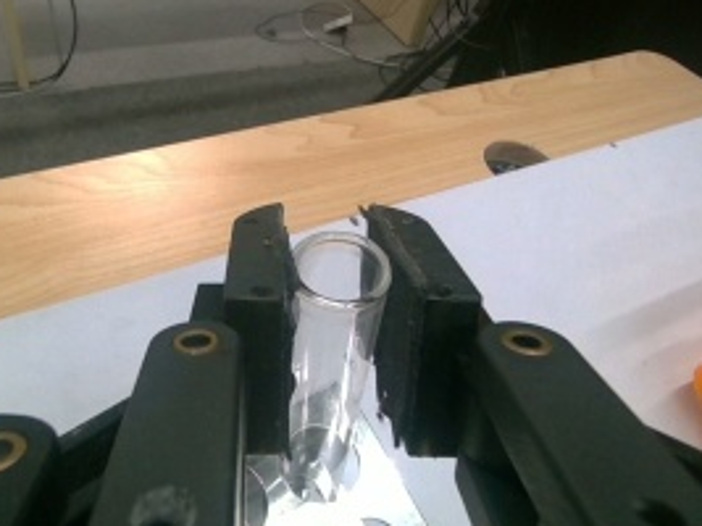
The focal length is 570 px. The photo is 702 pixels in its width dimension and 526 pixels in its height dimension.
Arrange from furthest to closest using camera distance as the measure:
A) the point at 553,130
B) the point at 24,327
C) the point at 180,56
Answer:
the point at 180,56 > the point at 553,130 > the point at 24,327

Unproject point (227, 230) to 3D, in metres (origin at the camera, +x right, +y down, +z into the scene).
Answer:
(-0.065, -0.017, 0.292)

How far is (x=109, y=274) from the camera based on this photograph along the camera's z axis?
256 millimetres

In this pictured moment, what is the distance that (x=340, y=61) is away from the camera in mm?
1690

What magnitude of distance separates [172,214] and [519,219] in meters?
0.184

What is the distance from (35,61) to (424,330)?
1.634m

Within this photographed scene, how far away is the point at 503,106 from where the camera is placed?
0.430 m

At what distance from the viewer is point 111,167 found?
0.987 ft

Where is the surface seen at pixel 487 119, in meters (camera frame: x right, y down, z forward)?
(0.094, -0.101, 0.416)

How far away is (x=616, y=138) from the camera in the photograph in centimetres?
43.5

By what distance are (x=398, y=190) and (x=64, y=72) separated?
1.372m

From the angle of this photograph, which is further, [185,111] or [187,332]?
[185,111]

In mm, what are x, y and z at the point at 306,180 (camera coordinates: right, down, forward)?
(-27, -48, 330)

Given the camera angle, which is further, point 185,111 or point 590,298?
point 185,111

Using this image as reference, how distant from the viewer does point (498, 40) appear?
1.373 meters

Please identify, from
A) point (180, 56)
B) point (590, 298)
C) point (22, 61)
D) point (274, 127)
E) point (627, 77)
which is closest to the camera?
point (590, 298)

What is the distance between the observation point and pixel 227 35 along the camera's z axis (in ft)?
5.465

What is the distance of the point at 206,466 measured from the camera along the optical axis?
0.170ft

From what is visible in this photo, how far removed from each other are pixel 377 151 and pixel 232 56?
4.539 ft

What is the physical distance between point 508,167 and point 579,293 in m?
0.119

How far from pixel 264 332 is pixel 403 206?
0.232m

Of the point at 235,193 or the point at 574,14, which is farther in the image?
the point at 574,14

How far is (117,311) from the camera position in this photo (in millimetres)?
221
